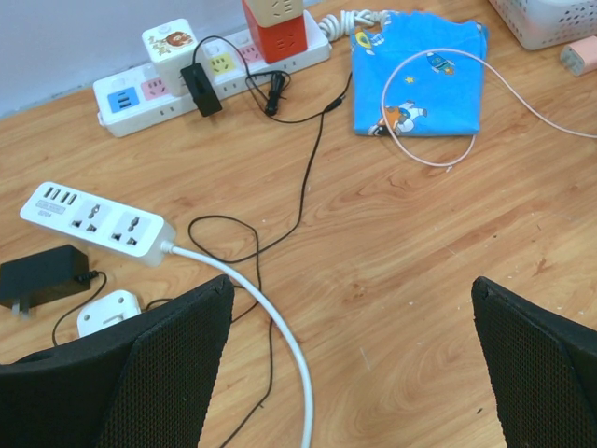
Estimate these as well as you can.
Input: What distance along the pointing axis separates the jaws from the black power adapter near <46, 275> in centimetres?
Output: 12.9 cm.
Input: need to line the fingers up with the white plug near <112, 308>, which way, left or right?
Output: Left.
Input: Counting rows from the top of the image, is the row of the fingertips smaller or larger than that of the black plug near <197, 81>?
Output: Larger.
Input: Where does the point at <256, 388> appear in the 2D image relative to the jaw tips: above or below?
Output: Below.
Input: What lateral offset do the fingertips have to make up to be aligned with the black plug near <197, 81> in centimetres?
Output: 17.6 cm to the left.
